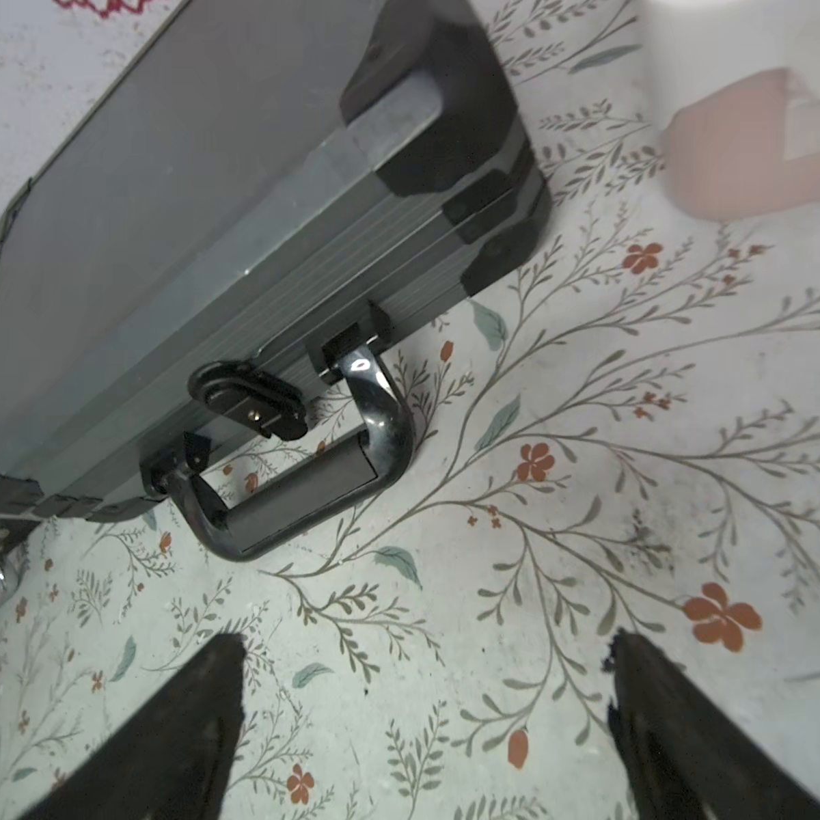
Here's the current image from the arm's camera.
Question: Along the gripper's pointing direction, would the grey case located at (x=294, y=186) lie beyond a 0.062 metres advance?
Answer: yes

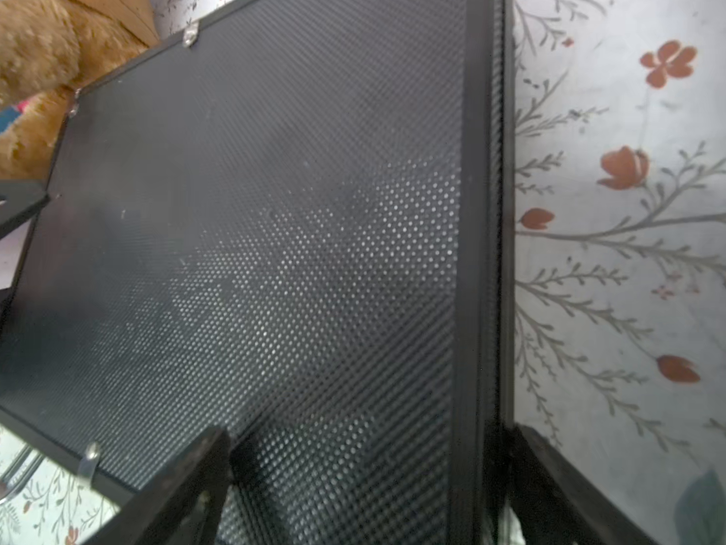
Question: Along the gripper's pointing direction, would the silver latch located at (x=190, y=34) lie beyond a 0.09 metres advance?
Answer: yes

